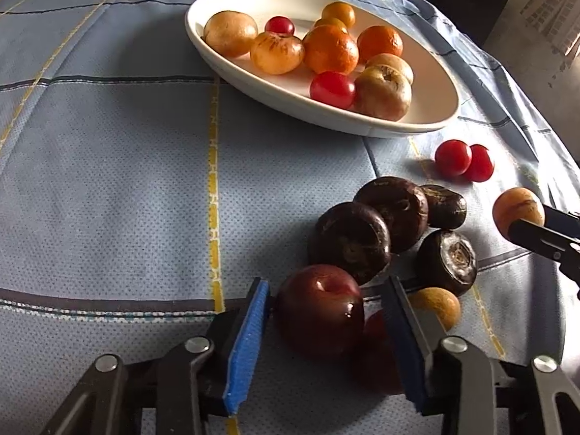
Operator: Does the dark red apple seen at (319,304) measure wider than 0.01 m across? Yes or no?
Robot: Yes
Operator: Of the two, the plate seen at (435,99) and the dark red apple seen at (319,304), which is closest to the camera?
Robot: dark red apple
